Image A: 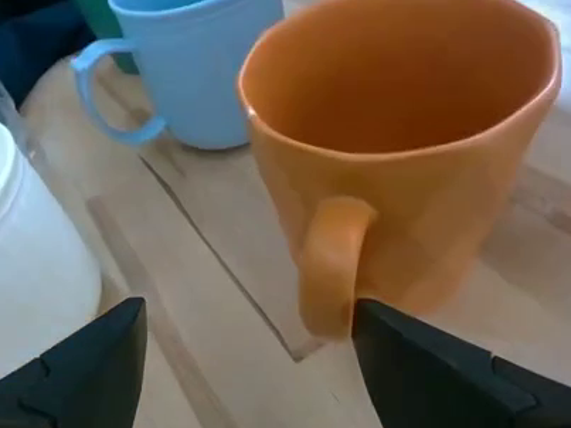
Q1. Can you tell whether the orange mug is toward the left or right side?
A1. right

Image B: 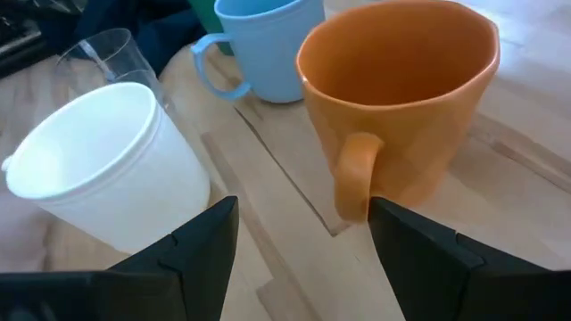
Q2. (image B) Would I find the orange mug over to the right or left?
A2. right

